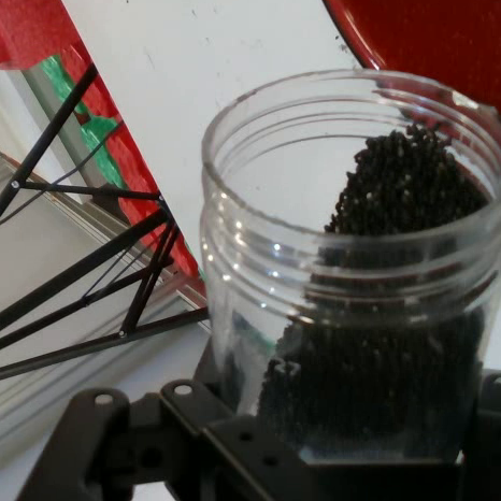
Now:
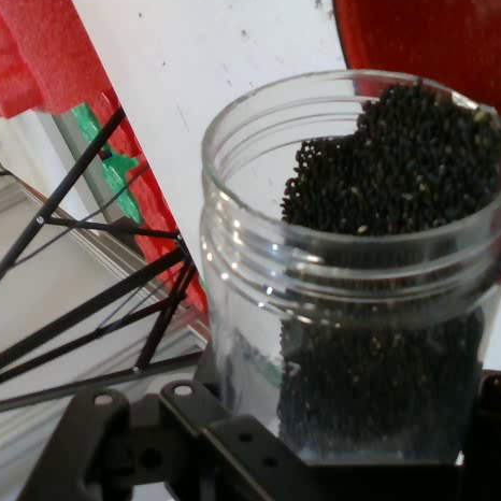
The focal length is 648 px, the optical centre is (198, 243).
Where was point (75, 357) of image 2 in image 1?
[64, 327]
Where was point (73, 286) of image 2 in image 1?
[61, 258]
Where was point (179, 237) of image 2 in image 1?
[160, 198]
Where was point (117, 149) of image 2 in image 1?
[94, 111]
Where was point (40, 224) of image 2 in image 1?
[15, 188]
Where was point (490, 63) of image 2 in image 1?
out of view
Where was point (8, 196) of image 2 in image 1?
out of view
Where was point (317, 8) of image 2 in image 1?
out of view
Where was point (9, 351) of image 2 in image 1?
out of view
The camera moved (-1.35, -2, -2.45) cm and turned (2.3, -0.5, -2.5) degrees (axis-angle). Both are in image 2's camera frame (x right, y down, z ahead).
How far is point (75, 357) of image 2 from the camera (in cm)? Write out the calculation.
In image 1: (64, 327)
Lens distortion: small
Corrected for the turn = (64, 327) rotated by (-2.3, 0.5, 2.5) degrees = (65, 348)
Disparity in x = 65 - 75 = -10 px
Pixels from centre = 65 - 198 = -133 px
Depth = (focal length × move right - pixels from centre × move ahead) / disparity = (648 × (-1.35) - (-133) × (-2.45)) / (-10) = (-874.8 - 325.85) / (-10) = -1200.65 / (-10) = 120.1 cm
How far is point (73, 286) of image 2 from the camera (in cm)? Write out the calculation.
In image 1: (61, 258)
Lens distortion: small
Corrected for the turn = (61, 258) rotated by (-2.3, 0.5, 2.5) degrees = (66, 278)
Disparity in y = 278 - 286 = -8 px, too small to triangulate
Depth ≈ 172.6 cm
